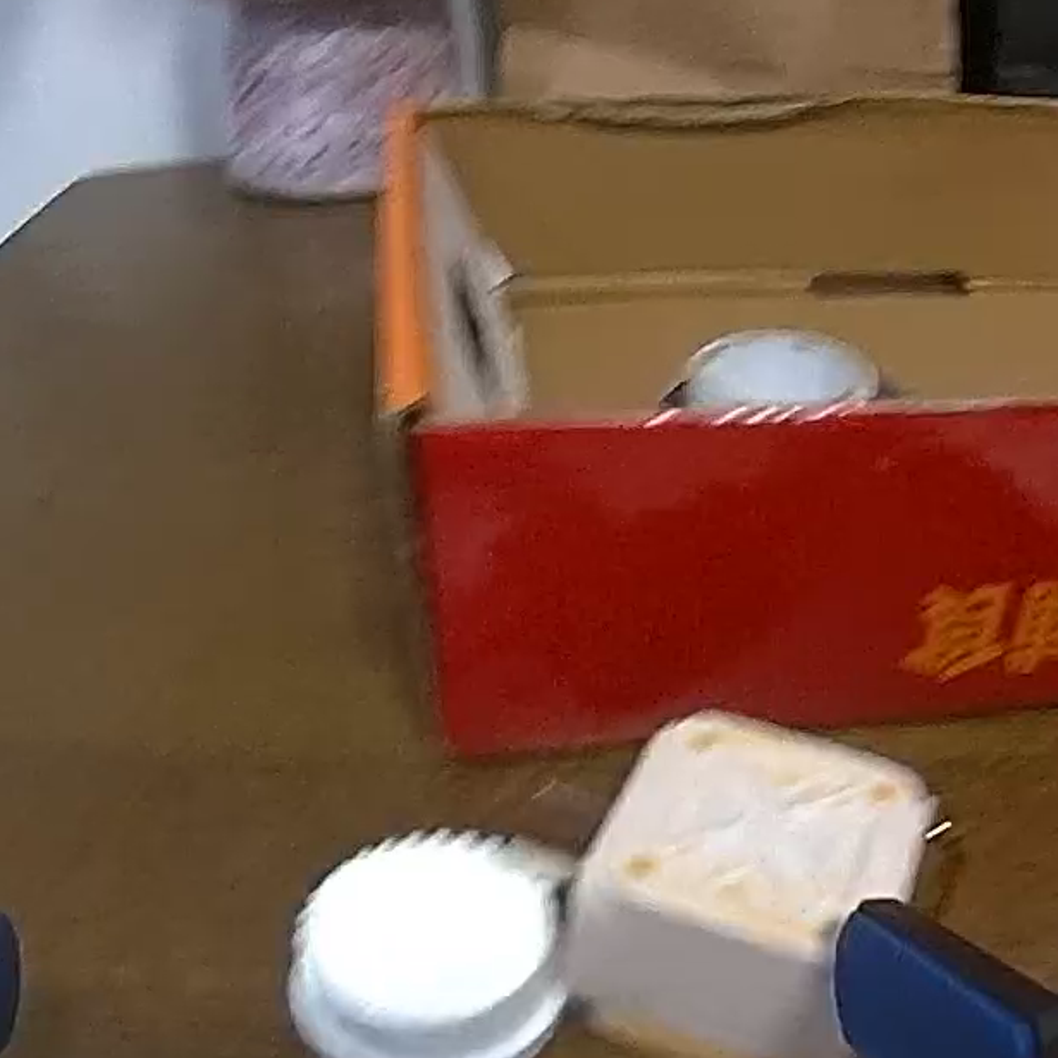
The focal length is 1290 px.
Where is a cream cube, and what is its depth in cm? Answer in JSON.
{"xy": [740, 895], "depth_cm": 16.2}
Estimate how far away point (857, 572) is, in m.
0.21
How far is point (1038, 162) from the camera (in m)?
0.39
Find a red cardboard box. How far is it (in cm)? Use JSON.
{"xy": [1041, 585], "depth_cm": 21.7}
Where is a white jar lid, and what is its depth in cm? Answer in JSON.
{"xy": [430, 972], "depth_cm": 17.9}
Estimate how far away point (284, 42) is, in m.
0.51
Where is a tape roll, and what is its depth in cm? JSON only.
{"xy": [775, 370], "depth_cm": 30.8}
